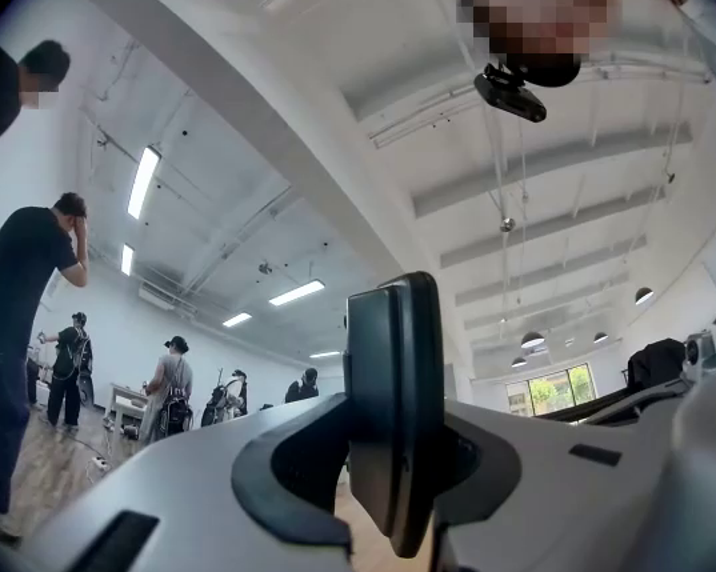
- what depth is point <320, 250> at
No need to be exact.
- 3.7 m
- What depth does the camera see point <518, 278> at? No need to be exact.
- 4.2 m
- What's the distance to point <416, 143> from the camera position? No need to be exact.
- 2.2 m
